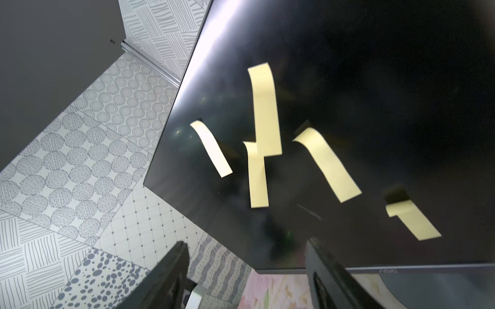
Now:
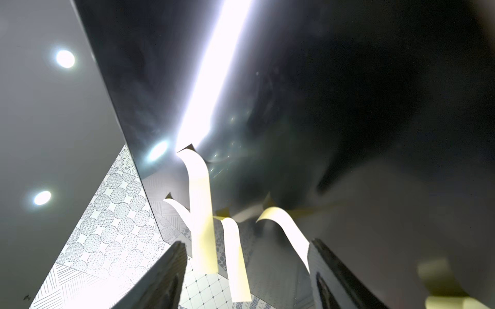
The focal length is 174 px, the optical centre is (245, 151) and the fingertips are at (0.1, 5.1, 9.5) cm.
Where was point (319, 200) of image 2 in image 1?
[351, 135]
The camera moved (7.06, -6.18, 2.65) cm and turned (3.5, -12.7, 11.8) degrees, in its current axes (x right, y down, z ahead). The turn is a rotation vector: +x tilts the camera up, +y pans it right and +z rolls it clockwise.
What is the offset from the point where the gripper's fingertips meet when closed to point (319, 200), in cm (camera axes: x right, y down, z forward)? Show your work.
Match in image 1: (351, 135)
Lens distortion: small
Corrected for the turn = (351, 135) rotated by (-3.5, 12.7, -11.8) degrees = (406, 114)
Shift in x = 406 − 319 = 87 px
Pixels from centre = 406 − 245 = 161 px
Depth = (focal length × move right − pixels from centre × move ahead) ÷ shift = (174 × 7.06 − 161 × 2.65) ÷ 87 = (1228.44 − 426.65) ÷ 87 = 801.79 ÷ 87 = 9.2 cm
Right of the camera ≈ 4.0 cm
Down from the camera ≈ 2.4 cm
Offset = (right, down, depth) − fingertips = (4.0, 2.4, 9.2) − (0.1, 5.1, 9.5) = (3.9, -2.7, -0.3) cm
Between the fingers? no
